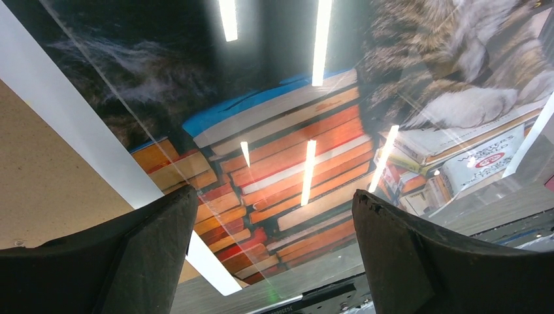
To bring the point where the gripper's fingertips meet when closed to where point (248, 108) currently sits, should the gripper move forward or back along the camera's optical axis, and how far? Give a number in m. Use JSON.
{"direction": "back", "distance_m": 0.021}

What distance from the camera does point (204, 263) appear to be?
20.2 centimetres

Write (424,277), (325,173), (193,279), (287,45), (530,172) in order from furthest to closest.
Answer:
(530,172)
(193,279)
(325,173)
(287,45)
(424,277)

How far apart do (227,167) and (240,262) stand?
103 millimetres

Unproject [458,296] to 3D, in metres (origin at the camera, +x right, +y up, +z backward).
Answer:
(0.039, -0.029, -0.060)

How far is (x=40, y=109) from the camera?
10.0cm

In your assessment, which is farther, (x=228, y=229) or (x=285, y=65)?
(x=228, y=229)

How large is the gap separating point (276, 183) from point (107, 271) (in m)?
0.105

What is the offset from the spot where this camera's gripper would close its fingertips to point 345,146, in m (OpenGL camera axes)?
(0.044, 0.025, -0.018)

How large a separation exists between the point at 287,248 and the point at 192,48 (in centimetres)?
17.2

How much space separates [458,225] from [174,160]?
330 millimetres

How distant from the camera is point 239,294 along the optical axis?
255mm

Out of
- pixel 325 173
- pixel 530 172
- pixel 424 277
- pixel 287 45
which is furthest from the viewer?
pixel 530 172

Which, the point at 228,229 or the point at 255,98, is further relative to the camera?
the point at 228,229

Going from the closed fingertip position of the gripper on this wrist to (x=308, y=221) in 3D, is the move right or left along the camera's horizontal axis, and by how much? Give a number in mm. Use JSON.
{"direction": "right", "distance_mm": 26}

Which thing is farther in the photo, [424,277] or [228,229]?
[228,229]

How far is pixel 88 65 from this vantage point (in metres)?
0.096

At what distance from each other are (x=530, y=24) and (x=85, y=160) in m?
0.230

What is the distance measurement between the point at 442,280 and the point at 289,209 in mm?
130

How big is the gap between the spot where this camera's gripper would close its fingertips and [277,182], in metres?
0.020

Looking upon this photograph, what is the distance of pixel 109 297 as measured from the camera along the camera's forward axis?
0.075 m

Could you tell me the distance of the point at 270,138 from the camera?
14.4 cm

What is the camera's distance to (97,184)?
5.07 inches

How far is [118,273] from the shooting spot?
7.9 cm

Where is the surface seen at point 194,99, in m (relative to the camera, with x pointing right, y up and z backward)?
(-0.034, 0.024, -0.117)

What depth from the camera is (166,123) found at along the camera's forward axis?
120 mm

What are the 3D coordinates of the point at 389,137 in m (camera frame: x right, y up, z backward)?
(0.069, 0.013, -0.173)
